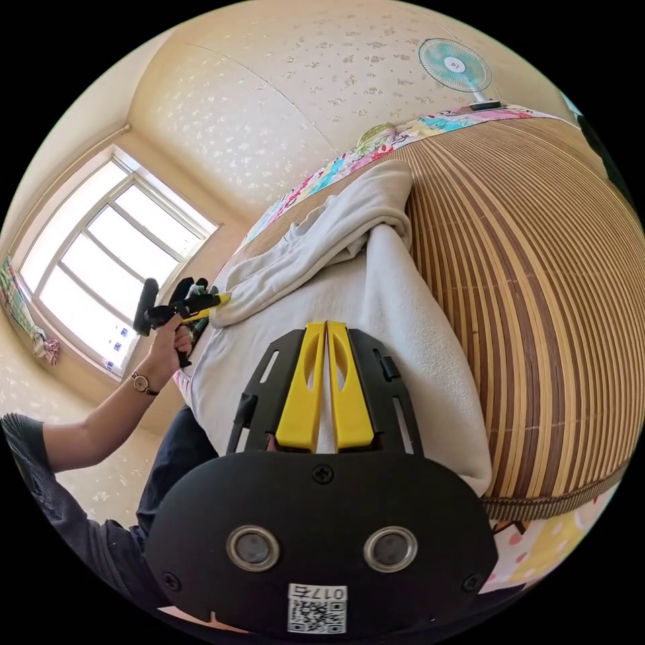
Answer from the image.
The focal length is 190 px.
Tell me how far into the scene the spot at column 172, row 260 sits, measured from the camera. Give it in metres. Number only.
1.784
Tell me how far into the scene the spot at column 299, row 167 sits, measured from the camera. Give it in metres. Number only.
1.394
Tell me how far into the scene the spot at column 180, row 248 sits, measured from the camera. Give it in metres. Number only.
1.847
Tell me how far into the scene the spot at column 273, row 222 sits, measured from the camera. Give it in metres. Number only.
1.035
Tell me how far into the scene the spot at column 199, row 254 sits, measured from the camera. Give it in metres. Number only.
1.842
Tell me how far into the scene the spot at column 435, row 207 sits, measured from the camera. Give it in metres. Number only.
0.215
